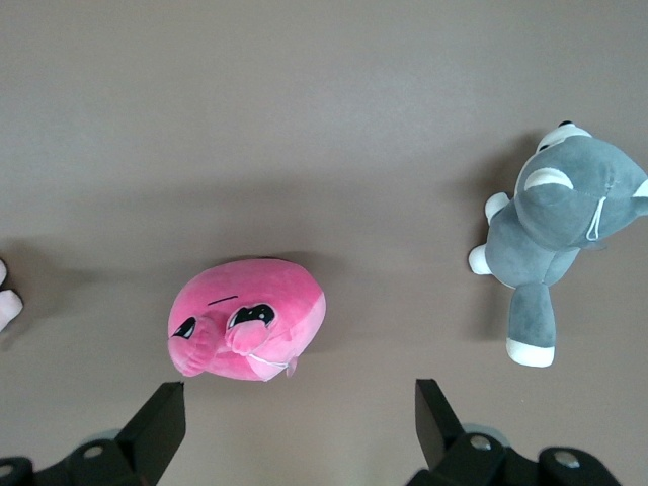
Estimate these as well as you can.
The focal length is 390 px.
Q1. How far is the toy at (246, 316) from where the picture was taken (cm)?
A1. 37.7 cm

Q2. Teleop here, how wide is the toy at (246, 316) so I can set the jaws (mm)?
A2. 175 mm

